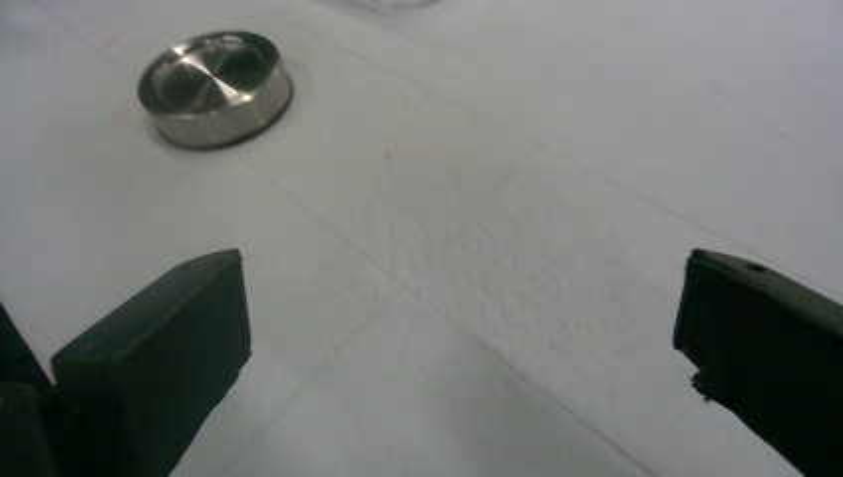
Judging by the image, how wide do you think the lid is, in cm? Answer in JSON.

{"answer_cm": 6.7}

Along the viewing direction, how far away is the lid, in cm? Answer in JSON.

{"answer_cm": 21.2}

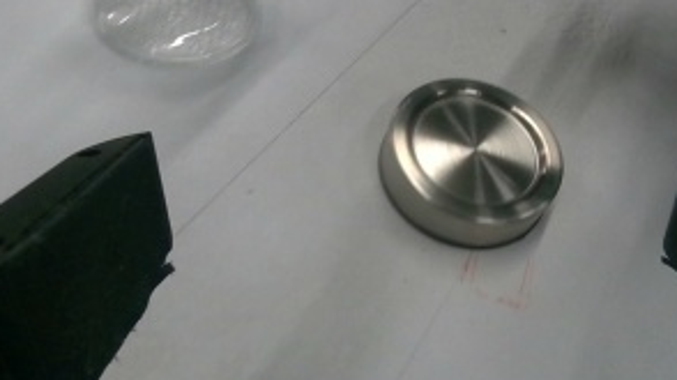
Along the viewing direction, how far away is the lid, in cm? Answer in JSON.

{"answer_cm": 19.4}

